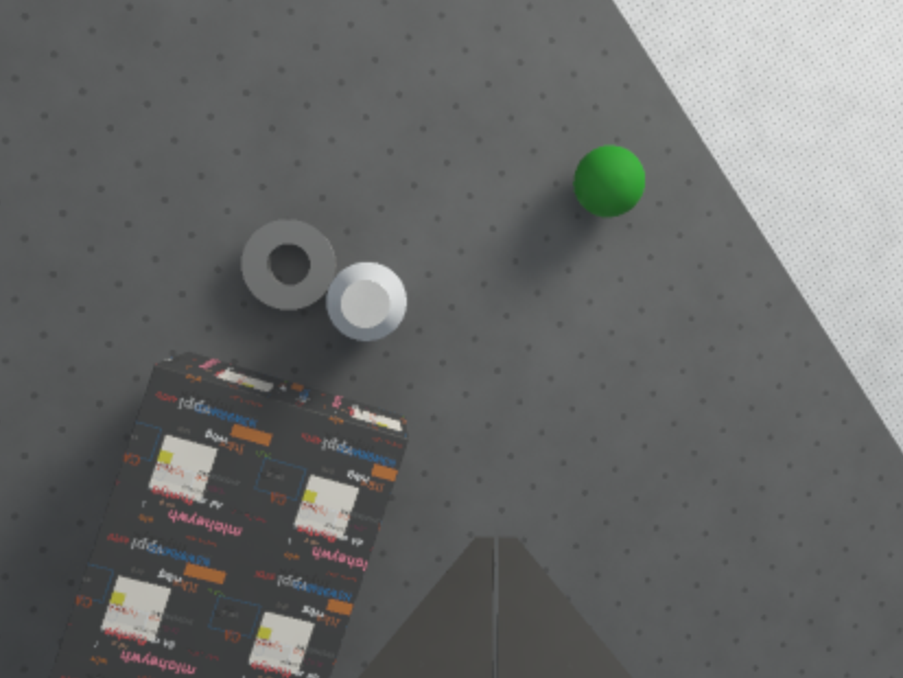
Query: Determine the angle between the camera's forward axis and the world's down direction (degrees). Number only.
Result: 7
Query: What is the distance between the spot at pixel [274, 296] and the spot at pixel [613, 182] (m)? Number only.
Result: 0.271
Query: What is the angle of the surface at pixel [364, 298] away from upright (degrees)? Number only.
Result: 90
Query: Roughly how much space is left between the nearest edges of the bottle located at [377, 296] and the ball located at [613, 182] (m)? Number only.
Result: 0.156
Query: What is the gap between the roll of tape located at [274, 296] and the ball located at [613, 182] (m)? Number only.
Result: 0.195
